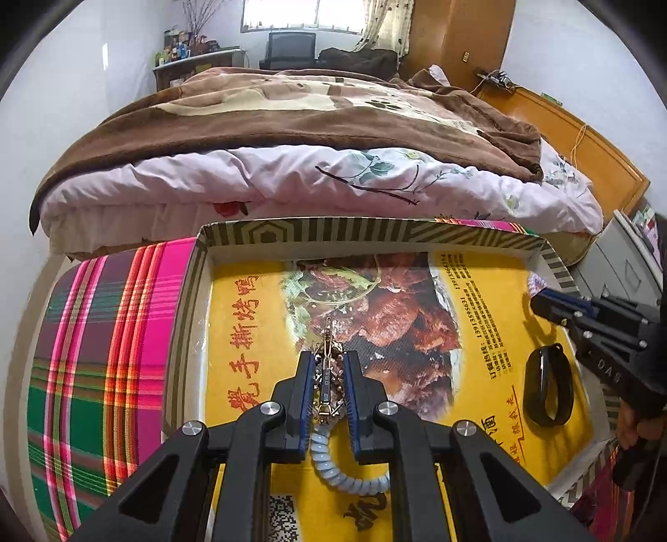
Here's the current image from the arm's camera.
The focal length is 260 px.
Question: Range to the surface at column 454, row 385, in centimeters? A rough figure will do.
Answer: Approximately 14cm

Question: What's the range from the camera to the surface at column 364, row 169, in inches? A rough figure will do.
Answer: Approximately 16in

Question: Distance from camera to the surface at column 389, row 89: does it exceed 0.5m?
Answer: Yep

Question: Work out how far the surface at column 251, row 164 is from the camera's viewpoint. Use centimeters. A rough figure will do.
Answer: Approximately 38cm

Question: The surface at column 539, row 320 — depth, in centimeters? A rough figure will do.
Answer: Approximately 18cm

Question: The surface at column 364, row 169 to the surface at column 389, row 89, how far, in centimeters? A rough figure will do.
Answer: Approximately 117cm

